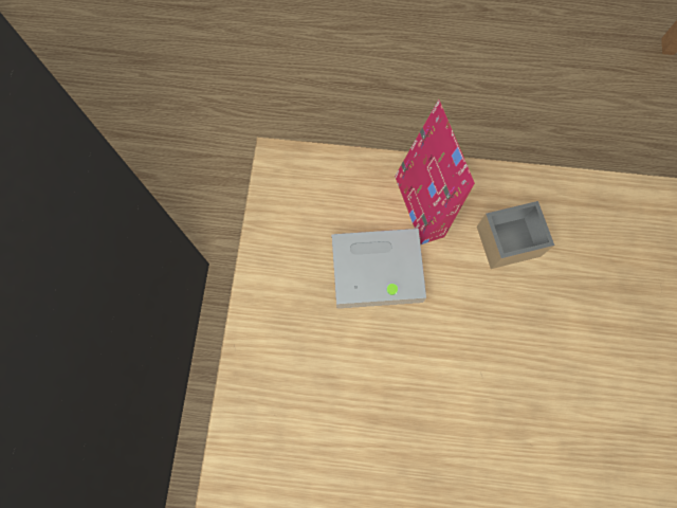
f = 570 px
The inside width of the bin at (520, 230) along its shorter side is 58 mm.
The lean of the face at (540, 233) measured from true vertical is 1 degree.
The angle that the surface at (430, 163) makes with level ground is 79 degrees.
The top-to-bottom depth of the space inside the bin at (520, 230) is 53 mm.
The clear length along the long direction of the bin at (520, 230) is 69 mm.
